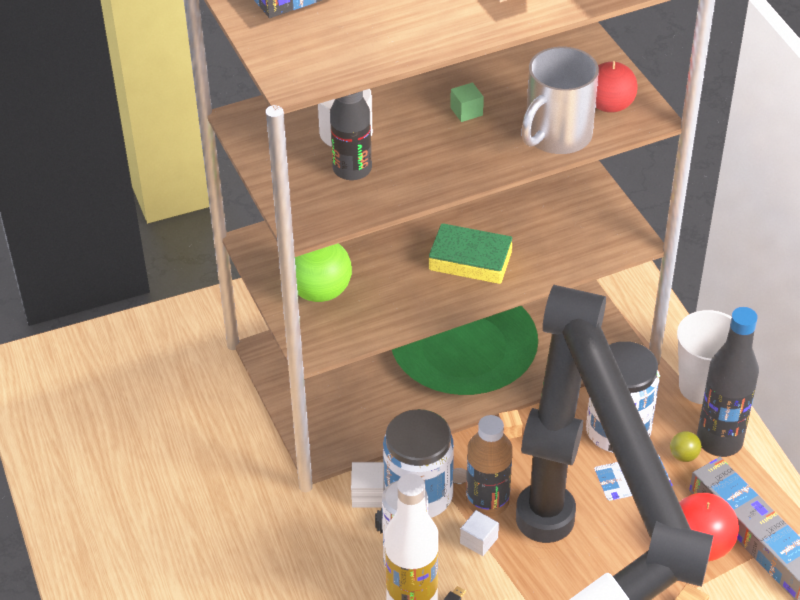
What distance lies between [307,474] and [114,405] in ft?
0.979

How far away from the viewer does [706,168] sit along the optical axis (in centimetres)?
366.0

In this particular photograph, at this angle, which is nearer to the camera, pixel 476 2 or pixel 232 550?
pixel 476 2

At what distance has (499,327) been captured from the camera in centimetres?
231.1

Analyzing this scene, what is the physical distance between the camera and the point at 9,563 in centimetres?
298.2

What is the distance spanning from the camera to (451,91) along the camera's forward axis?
78.30 inches

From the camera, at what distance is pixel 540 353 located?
7.495ft

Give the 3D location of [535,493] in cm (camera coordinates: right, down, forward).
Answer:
(16.2, 23.1, 204.3)

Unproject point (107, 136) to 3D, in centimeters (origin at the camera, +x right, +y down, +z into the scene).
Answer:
(-53.1, -29.7, 310.6)

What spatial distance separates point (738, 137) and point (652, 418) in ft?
1.914

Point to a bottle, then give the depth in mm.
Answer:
(351, 137), 1879 mm

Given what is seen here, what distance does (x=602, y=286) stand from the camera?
237.9 centimetres

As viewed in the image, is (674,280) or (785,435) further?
(674,280)

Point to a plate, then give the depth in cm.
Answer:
(473,354), 227.9 cm

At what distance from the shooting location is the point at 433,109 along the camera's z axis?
6.586ft

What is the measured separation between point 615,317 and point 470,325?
0.651 feet

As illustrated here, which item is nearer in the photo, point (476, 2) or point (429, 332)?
point (476, 2)

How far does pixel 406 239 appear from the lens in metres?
2.147

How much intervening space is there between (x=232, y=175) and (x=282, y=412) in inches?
59.56
